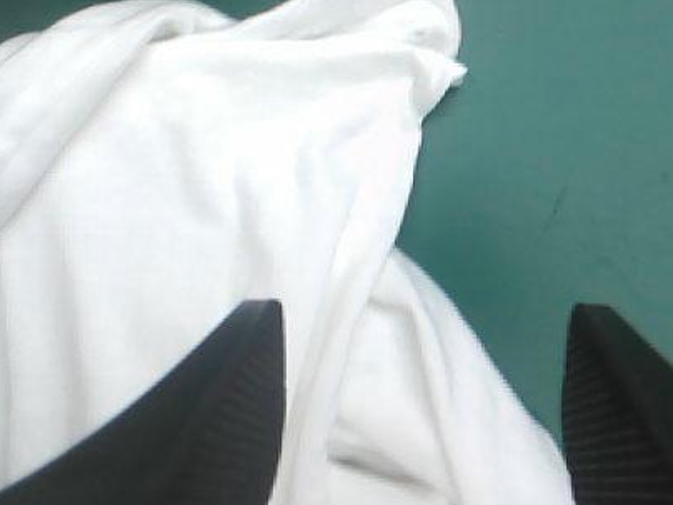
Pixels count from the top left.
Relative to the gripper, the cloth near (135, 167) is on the left.
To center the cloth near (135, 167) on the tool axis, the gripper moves 97 mm to the left and 33 mm down.
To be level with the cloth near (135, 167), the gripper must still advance 155 mm.
